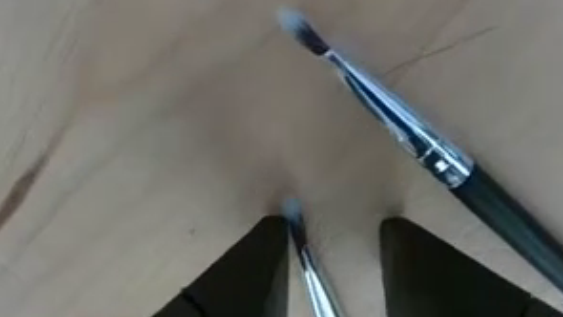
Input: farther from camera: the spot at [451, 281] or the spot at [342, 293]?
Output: the spot at [342, 293]
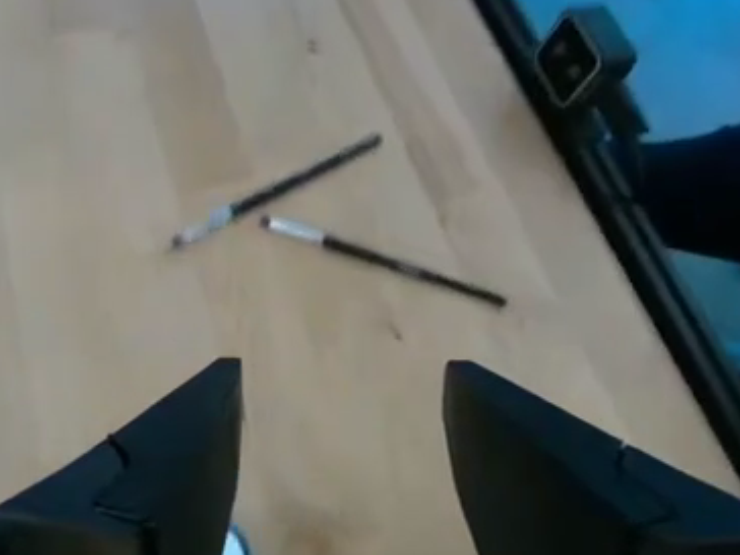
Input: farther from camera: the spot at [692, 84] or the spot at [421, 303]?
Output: the spot at [692, 84]
